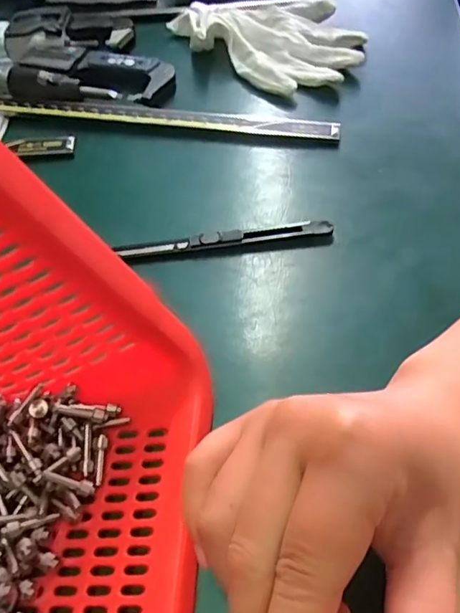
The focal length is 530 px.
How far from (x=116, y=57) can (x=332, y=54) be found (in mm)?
162

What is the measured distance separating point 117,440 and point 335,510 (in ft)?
0.463

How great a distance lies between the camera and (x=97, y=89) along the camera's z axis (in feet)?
1.324

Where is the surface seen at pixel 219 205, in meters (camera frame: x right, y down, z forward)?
(-0.006, -0.066, 0.362)

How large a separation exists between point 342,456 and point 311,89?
33.5cm

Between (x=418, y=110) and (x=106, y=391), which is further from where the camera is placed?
(x=418, y=110)

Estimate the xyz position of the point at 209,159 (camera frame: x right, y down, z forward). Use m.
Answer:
(-0.013, -0.101, 0.382)

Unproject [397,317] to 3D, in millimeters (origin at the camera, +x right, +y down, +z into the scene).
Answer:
(94, 7, 288)

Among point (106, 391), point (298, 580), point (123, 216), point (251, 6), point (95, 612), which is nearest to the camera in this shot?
point (298, 580)

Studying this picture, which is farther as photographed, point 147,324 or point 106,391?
point 106,391

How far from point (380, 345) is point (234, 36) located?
273 millimetres

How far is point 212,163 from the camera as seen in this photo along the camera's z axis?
0.381 m

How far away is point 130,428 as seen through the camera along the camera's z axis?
0.837 ft

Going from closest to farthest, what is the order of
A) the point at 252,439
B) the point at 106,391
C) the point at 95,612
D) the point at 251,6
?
the point at 252,439 < the point at 95,612 < the point at 106,391 < the point at 251,6

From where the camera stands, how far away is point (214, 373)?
28.8 centimetres

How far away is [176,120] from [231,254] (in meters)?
0.124

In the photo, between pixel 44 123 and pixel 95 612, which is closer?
pixel 95 612

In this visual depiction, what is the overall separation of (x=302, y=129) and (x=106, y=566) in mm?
296

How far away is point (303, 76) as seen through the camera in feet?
1.339

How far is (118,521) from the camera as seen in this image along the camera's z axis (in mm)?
230

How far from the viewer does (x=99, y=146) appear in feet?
1.276

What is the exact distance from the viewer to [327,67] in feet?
1.341

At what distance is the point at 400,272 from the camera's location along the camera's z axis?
305mm
